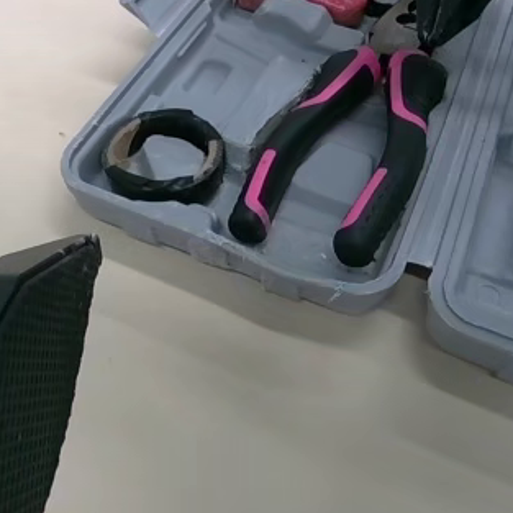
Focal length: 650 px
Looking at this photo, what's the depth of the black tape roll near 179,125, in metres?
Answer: About 0.235 m.
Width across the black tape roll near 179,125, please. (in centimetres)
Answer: About 4.3 cm.
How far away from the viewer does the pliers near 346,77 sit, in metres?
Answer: About 0.246 m.
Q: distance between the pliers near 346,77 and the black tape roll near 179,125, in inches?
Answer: About 2.6 in.
